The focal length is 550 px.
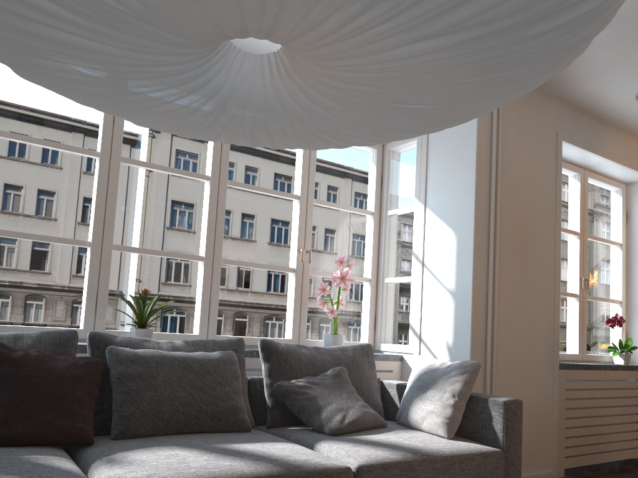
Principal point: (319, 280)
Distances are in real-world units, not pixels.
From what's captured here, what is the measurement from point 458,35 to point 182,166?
54878mm

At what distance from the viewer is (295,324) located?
12.8 ft

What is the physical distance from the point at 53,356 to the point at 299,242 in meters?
1.96

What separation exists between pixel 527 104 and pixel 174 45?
352 cm

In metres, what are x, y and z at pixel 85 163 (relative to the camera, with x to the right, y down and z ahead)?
(-22.70, -11.40, 53.60)

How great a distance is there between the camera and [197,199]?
53231 mm

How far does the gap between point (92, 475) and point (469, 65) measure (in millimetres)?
1801

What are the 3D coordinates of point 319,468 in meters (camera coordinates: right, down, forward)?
(0.00, 0.74, 2.17)

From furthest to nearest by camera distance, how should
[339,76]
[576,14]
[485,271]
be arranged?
[485,271]
[339,76]
[576,14]

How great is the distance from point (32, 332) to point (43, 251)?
183ft

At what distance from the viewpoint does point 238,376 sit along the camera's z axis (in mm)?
2781

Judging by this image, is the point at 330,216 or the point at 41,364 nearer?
the point at 41,364

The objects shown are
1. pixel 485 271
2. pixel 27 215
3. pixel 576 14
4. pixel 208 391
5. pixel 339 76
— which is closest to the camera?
pixel 576 14

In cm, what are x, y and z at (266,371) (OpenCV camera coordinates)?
(-29, 51, 305)

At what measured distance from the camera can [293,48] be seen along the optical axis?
104 centimetres

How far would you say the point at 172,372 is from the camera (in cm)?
258

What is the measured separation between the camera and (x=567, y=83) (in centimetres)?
389

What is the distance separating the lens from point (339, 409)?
284cm

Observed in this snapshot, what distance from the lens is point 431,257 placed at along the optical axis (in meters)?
3.88

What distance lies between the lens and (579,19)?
99 cm

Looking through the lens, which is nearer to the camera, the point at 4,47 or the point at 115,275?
the point at 4,47

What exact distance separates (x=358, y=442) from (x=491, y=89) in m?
1.82

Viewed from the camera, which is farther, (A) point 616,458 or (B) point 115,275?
(B) point 115,275
